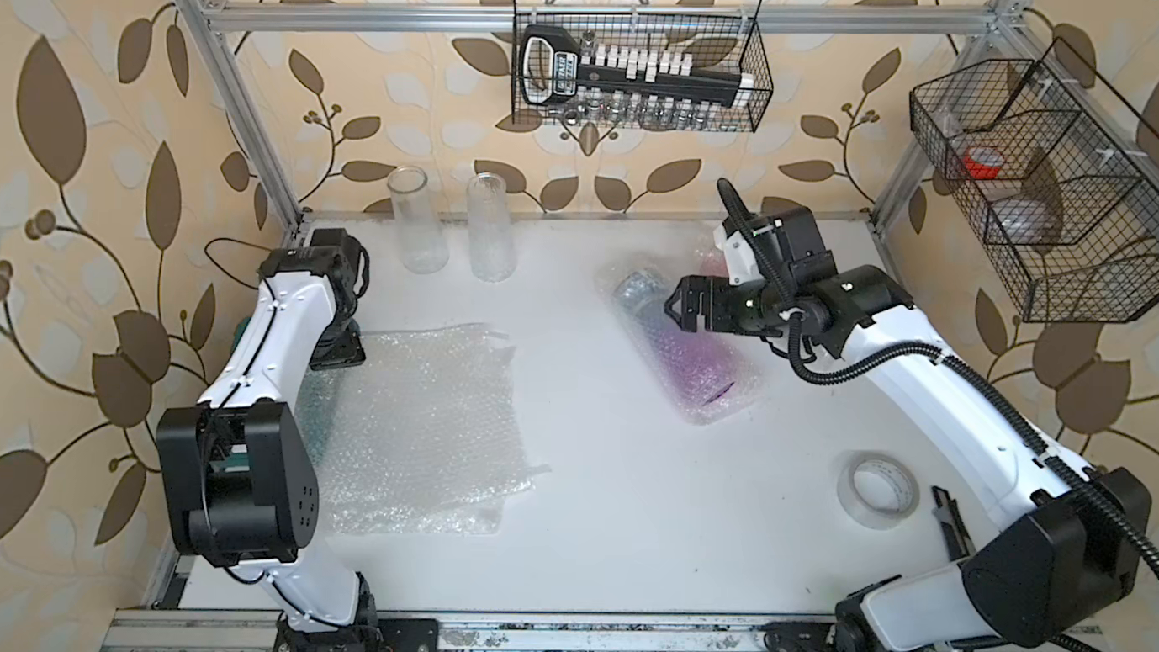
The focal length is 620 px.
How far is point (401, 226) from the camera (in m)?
1.08
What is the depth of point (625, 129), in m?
1.15
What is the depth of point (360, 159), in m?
1.17
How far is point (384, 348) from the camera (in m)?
0.99
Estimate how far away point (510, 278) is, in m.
1.14
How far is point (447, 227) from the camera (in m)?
1.22
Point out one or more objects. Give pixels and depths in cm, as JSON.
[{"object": "clear ribbed glass vase", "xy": [494, 255], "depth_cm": 114.9}, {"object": "black socket set holder", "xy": [554, 64], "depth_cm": 85.4}]
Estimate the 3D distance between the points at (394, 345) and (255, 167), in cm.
45.7
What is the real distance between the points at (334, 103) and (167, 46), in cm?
25.9
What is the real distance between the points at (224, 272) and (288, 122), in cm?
50.1
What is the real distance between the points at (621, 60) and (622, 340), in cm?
45.2
